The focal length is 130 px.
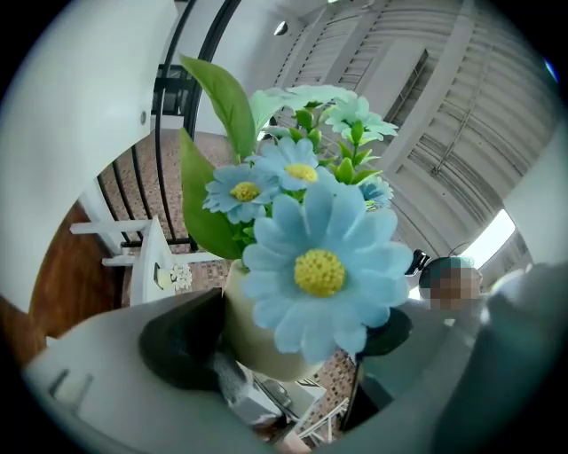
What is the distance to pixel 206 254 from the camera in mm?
1312

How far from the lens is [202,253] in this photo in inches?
51.03

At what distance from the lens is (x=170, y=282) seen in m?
0.571

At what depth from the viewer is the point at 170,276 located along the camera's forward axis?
0.582 meters

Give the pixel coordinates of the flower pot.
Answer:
(258, 337)
